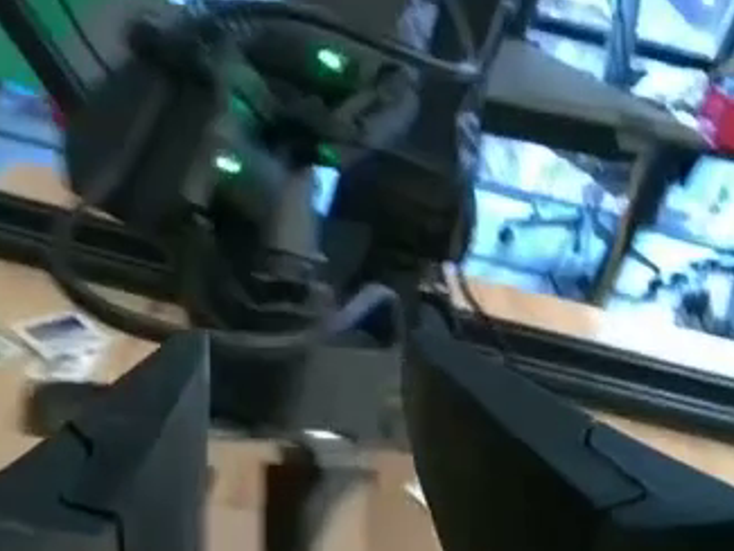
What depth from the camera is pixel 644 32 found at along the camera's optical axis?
3.341m

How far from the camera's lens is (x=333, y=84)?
29.7 centimetres

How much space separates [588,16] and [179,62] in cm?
335.5

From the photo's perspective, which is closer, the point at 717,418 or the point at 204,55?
the point at 204,55

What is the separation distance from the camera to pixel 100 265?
52.6 cm

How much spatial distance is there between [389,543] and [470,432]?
1.119 ft

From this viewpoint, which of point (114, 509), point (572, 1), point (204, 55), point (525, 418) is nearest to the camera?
point (114, 509)

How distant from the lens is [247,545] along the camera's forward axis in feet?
1.209

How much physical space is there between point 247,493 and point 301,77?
229 mm

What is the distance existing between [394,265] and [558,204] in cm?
299.1

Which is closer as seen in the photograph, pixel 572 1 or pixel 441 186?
pixel 441 186

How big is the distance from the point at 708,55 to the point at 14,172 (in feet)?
11.040

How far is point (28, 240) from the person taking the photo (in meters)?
0.520

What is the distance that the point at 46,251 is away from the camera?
0.516 m

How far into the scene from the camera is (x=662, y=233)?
342.1 cm

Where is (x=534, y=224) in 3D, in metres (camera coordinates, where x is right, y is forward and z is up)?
(0.718, 3.379, 0.232)

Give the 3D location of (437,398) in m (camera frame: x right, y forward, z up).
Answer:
(0.008, 0.093, -0.015)

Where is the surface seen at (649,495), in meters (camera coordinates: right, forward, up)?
(0.022, 0.065, -0.018)

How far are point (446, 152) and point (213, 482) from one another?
0.826ft

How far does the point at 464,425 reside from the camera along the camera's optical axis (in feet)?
0.283

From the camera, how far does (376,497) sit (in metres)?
0.430

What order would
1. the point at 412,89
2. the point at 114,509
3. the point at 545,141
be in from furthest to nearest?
1. the point at 545,141
2. the point at 412,89
3. the point at 114,509

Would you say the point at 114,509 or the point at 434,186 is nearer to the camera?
the point at 114,509
